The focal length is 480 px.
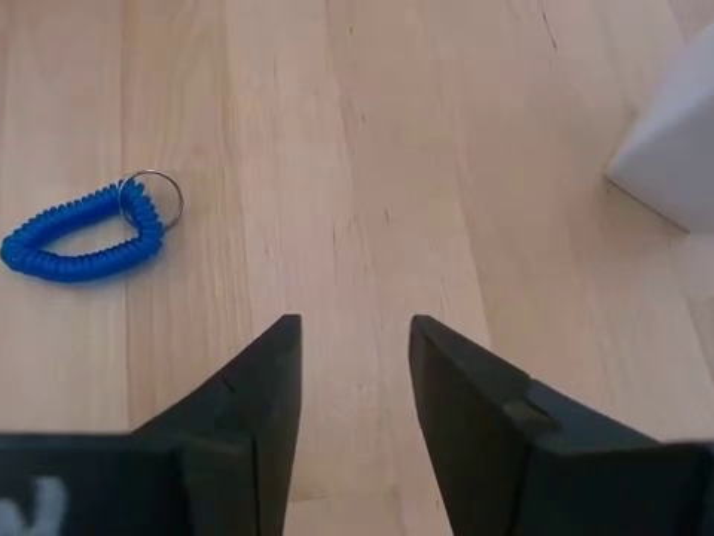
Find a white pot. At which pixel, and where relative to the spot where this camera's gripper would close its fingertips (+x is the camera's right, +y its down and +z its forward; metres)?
(713, 149), offset (0.127, -0.061, 0.075)

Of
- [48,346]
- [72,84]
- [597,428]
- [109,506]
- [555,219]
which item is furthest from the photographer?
[555,219]

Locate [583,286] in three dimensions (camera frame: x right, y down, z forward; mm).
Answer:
(96, 8, 217)

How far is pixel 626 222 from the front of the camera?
0.230 metres

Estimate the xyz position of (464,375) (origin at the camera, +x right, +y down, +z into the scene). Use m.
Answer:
(0.017, 0.017, 0.079)

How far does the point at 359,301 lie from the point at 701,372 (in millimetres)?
148

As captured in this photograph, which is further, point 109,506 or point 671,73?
point 671,73

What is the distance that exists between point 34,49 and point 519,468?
23.5 cm

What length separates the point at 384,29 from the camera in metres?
0.233

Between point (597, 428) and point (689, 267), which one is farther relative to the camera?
point (689, 267)

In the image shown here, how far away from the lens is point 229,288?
183 millimetres

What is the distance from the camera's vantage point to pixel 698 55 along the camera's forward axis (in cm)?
20.2

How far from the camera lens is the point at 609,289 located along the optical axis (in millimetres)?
219

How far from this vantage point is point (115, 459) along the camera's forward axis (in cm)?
3.3

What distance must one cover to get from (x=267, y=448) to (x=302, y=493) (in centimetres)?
11.2

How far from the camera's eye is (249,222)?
192 millimetres

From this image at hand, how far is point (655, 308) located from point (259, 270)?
17.0 cm

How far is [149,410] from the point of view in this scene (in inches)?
6.49
